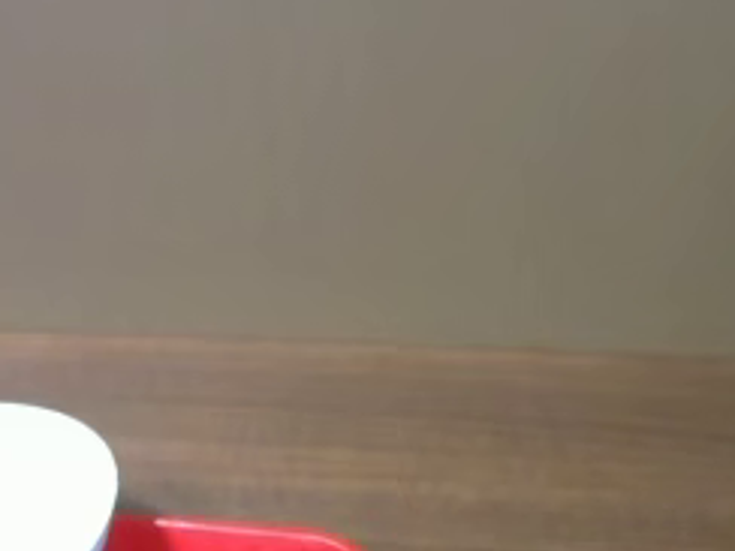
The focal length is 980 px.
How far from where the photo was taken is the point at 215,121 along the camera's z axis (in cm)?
62.2

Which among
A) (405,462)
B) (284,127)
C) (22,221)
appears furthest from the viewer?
(22,221)

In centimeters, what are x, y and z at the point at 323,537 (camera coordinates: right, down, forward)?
(-1.7, 10.9, 41.1)

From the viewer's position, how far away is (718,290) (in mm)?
571

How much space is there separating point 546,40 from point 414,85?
8.1 centimetres

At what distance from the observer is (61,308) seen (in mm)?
700

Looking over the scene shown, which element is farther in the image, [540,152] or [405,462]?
[540,152]

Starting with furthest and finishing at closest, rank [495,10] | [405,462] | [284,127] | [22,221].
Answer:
[22,221] → [284,127] → [495,10] → [405,462]

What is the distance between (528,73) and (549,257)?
0.110m

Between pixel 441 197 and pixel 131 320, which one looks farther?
pixel 131 320

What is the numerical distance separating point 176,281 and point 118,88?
0.122 meters

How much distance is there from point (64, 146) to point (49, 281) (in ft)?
0.310

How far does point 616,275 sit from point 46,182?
14.05 inches

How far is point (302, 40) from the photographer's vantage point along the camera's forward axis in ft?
1.930

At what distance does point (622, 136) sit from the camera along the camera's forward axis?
556 mm

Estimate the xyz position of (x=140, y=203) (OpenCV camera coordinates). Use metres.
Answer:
(-0.135, -0.043, 0.655)

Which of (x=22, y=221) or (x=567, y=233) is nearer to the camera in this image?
(x=567, y=233)

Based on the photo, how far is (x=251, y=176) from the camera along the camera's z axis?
628 mm

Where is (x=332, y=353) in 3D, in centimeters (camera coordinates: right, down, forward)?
(-1.9, 5.0, 63.3)

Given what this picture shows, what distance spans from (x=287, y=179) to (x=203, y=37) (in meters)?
0.090

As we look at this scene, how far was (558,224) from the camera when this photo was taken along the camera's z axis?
1.919 ft

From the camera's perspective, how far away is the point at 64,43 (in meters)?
0.629

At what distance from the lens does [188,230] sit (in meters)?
0.654
